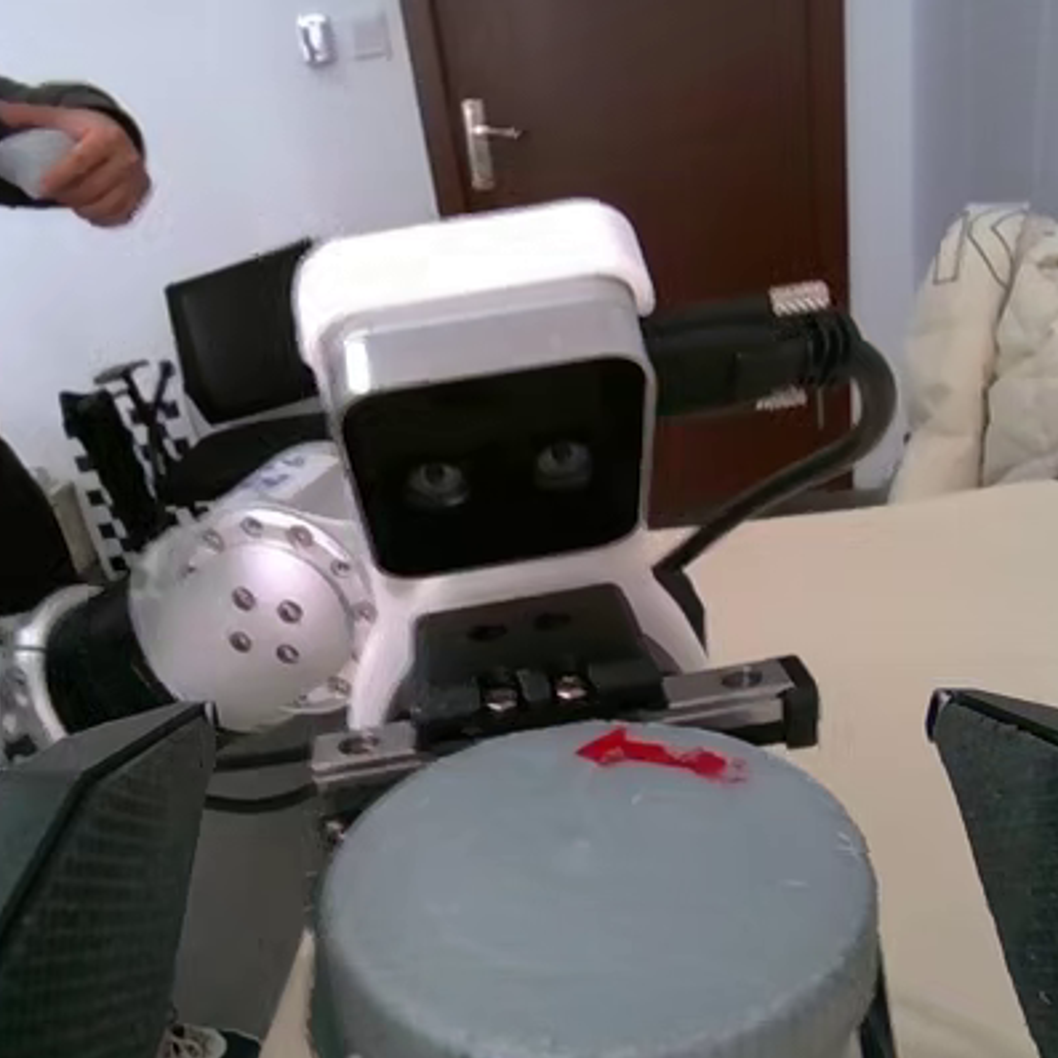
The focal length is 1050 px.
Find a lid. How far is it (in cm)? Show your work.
Pixel: (600, 931)
Edge pixels: (321, 938), (875, 938)
Span in pixels = 875 − 321 = 554 px
True span ≈ 4.4 cm
Depth = focal length × true span / span in pixels = 1050 × 4.4 / 554 = 8.3 cm
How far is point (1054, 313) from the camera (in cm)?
109.7
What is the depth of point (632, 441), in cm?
14.6
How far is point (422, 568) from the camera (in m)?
0.16
